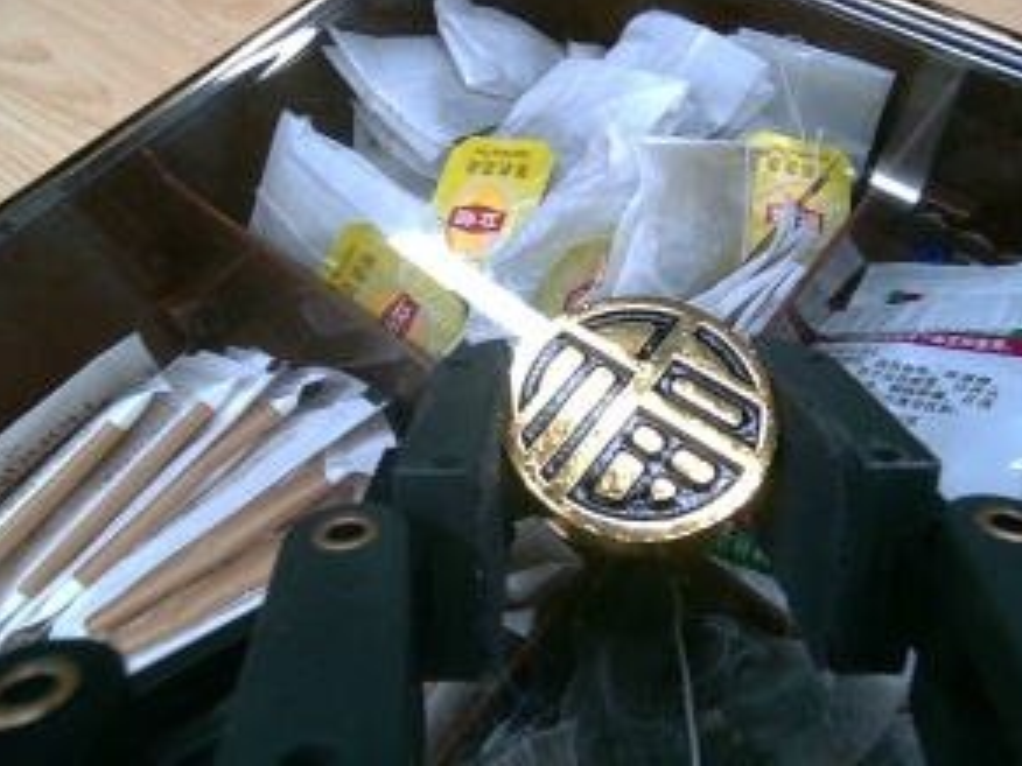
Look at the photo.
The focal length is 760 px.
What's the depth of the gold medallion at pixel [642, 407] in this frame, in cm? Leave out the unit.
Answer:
9
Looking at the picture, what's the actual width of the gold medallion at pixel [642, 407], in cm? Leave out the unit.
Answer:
3
